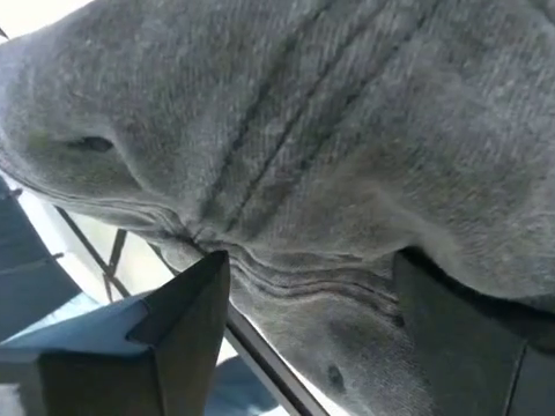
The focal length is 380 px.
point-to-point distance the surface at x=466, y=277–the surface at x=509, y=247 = 0.4 inches
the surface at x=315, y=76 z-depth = 2.8 inches
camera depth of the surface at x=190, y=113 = 3.4 inches
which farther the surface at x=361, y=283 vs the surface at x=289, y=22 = the surface at x=361, y=283
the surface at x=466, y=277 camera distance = 2.9 inches
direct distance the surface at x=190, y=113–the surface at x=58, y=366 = 2.4 inches
